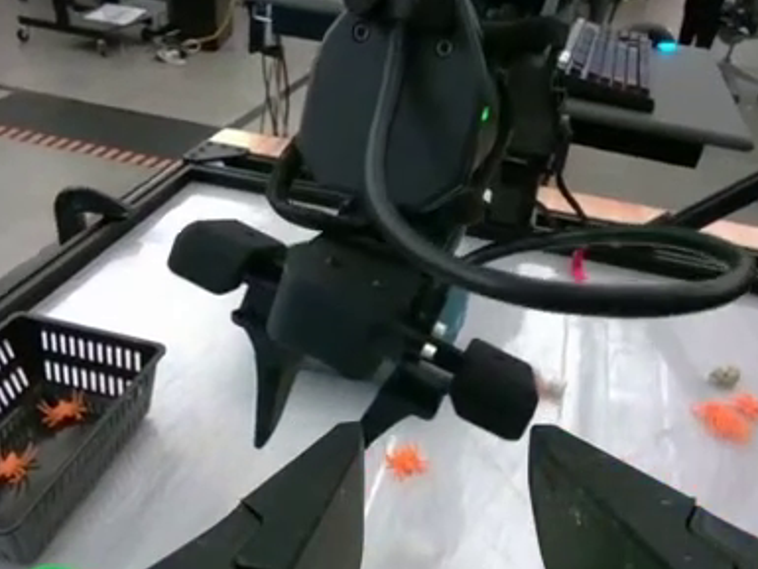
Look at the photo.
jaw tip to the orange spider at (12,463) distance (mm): 372
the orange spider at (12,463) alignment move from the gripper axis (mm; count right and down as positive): -242, 147
